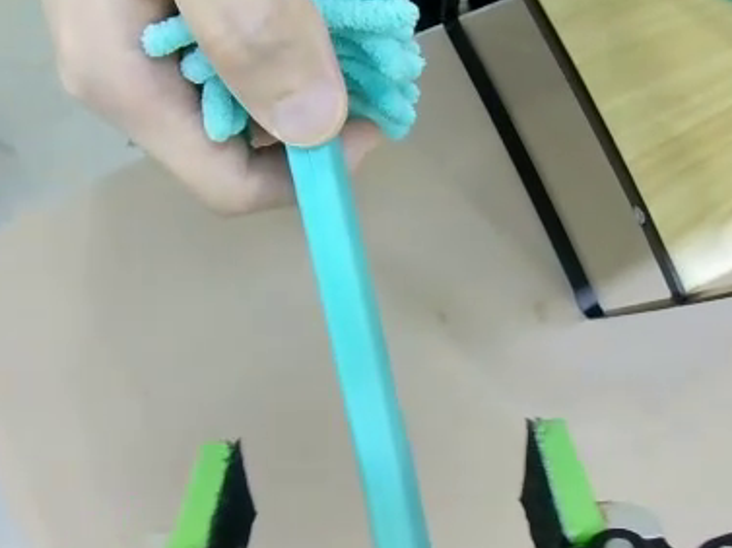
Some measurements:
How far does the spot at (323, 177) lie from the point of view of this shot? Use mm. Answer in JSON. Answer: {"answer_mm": 141}
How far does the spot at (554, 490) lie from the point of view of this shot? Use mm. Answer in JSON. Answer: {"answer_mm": 119}
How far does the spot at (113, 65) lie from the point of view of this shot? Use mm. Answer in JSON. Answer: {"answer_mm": 140}
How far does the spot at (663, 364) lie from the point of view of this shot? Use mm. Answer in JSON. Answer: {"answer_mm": 408}
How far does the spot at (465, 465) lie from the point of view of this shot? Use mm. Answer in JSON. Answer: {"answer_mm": 411}
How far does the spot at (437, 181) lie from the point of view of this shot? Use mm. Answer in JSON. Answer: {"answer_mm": 429}
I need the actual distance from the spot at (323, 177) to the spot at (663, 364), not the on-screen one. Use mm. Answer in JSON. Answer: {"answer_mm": 337}
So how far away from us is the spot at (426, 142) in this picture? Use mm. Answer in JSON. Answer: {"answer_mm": 432}
